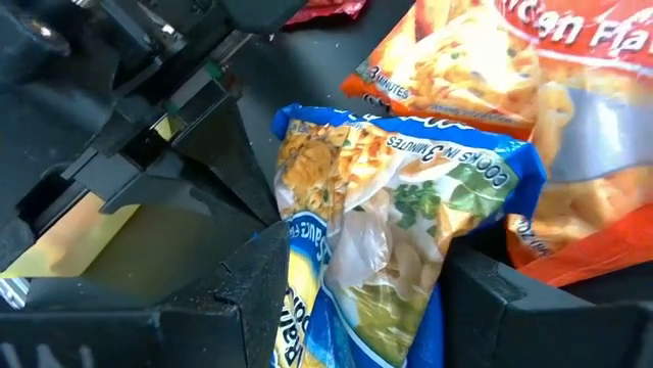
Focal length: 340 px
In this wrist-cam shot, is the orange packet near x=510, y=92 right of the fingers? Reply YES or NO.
YES
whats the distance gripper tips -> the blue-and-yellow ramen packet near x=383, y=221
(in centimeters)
2.2 cm
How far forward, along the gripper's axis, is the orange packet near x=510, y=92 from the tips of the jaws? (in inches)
0.4 in
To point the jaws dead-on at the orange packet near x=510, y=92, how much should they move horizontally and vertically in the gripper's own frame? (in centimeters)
4.7 cm to the right, 4.6 cm up
